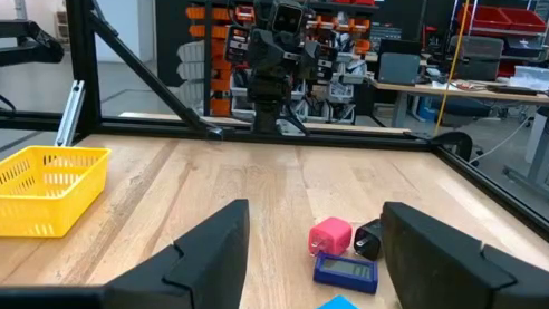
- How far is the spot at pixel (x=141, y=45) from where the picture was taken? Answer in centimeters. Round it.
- 488 cm
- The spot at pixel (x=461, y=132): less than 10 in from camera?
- No
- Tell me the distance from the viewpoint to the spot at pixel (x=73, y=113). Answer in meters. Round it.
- 0.67 m
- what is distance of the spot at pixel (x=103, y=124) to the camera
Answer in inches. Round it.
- 29 in
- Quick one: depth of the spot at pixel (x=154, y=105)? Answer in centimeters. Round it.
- 346 cm
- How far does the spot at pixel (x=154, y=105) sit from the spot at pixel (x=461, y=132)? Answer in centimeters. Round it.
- 312 cm
